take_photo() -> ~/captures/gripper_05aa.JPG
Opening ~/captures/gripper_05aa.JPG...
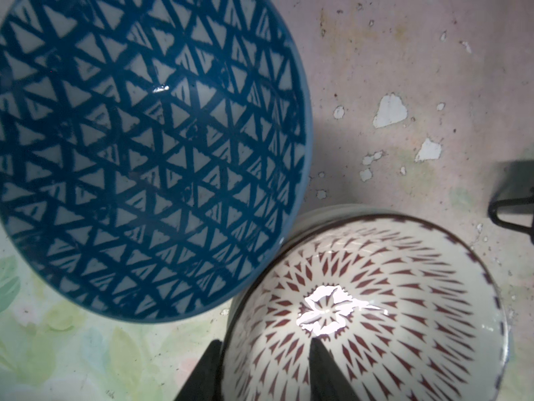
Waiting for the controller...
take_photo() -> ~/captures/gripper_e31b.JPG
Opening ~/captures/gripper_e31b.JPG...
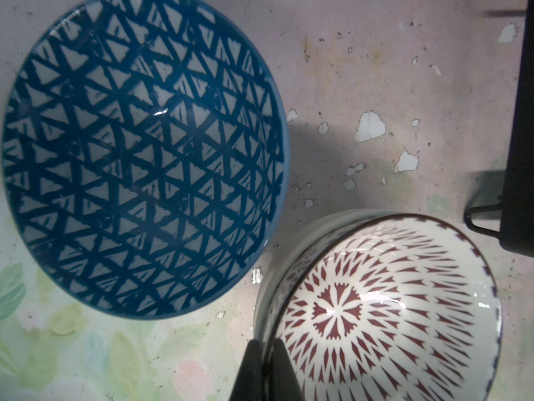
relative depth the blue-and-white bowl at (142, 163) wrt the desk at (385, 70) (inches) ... -0.8
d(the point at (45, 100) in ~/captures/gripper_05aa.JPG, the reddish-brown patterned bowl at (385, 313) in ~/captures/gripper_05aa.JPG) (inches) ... 7.2
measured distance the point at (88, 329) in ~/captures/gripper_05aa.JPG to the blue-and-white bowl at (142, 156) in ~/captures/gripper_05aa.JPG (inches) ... 5.4
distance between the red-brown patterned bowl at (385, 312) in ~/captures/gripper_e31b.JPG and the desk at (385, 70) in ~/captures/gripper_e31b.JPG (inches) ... 5.6
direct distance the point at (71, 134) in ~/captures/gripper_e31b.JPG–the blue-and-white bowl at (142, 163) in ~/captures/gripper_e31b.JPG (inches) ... 1.3
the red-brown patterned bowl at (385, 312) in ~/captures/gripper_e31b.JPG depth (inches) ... 5.1
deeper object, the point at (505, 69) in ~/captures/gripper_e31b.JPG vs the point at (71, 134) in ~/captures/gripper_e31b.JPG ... point at (505, 69) in ~/captures/gripper_e31b.JPG
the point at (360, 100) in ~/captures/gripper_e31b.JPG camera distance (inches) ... 6.1
